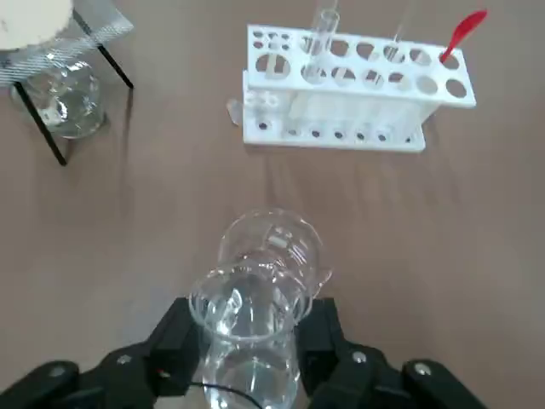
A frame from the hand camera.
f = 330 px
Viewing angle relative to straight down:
22 deg
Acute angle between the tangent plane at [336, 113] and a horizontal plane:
86 deg
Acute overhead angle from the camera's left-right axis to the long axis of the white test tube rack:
1 deg
